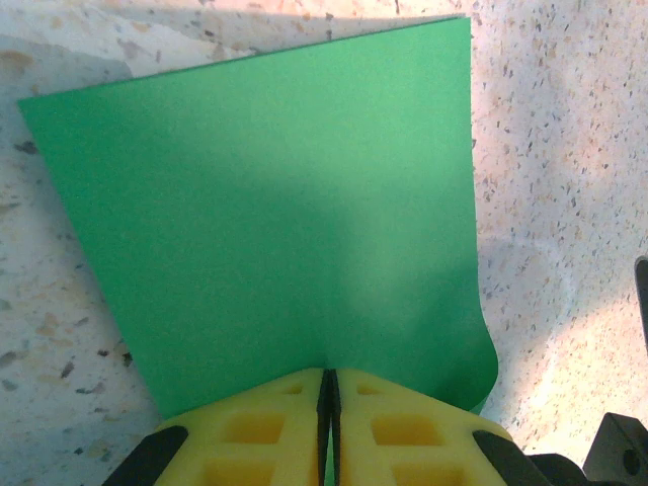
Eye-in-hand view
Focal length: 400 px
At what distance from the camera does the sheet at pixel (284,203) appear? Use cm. 7.6 centimetres.
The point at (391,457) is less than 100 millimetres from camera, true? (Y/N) Y.
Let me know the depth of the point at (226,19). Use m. 0.063 metres.
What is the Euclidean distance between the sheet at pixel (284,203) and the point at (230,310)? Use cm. 2.3 centimetres.
